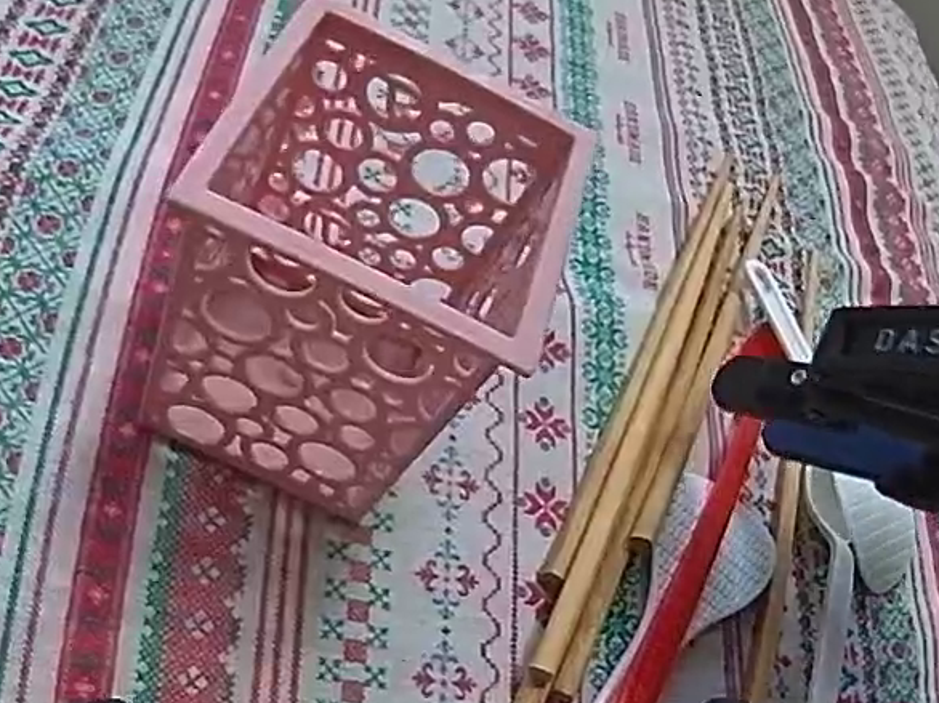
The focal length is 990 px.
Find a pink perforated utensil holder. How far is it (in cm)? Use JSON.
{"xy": [386, 297], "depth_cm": 18.2}
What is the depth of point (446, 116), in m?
0.23
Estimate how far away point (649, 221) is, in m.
0.39
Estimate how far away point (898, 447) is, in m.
0.26
